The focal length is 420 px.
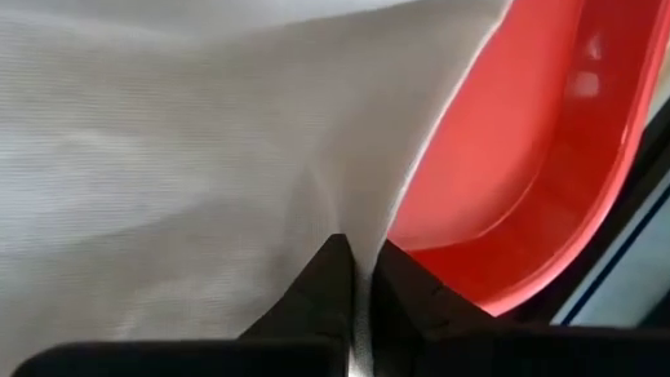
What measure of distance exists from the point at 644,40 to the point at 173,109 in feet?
0.530

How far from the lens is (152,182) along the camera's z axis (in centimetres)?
10.6

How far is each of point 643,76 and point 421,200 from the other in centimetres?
9.1

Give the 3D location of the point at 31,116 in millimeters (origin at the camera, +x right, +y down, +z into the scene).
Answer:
(-67, -16, 88)

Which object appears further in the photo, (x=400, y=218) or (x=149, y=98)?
(x=400, y=218)

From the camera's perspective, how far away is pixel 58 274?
0.100 meters

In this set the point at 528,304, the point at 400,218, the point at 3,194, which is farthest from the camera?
the point at 528,304

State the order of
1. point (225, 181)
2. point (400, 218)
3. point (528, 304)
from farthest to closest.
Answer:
point (528, 304)
point (400, 218)
point (225, 181)

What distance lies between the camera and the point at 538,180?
173 mm

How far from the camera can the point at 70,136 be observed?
0.304 ft

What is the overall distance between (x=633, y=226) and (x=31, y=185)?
0.717 ft

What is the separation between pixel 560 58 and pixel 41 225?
18.2cm

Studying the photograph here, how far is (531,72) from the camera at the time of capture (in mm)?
161

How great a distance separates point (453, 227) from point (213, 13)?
0.116 meters

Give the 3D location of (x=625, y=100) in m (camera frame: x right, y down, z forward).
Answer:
(0.107, -0.033, 0.158)

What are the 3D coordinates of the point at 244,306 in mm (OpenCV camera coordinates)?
(-27, 35, 122)

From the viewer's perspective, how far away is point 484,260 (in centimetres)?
16.1

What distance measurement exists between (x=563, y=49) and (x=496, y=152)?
47 mm

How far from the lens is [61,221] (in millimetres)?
98

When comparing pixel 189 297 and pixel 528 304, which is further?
pixel 528 304

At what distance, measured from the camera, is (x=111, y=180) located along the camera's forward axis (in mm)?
100

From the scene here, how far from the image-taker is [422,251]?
0.158 m
